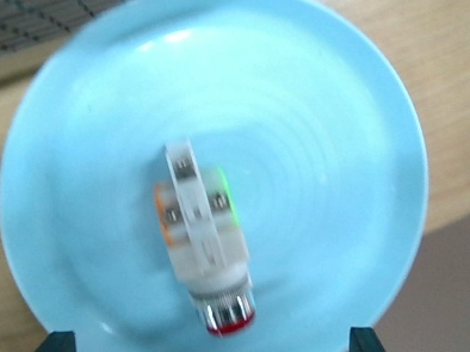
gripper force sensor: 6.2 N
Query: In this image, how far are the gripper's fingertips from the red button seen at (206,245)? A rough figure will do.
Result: Approximately 4 cm.
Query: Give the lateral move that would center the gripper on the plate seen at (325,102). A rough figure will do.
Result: Right 5 cm.
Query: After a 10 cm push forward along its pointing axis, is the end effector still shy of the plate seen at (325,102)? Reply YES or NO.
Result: NO.
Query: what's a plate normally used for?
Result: it's normally used for serving or holding food.
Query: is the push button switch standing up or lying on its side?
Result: lying on its side
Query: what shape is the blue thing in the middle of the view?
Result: round
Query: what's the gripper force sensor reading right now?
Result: the gripper force sensor reads 6.2 N.
